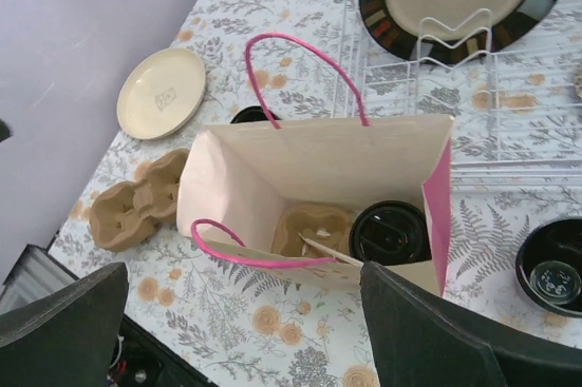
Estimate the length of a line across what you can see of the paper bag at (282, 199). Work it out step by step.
Physical span ≈ 23.4 cm
Edge pixels: (179, 197), (449, 204)
Span in the image = sqrt((449 - 179)^2 + (204 - 197)^2) = 270 px
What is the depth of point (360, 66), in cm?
64.7
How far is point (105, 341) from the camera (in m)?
0.126
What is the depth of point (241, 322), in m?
0.598
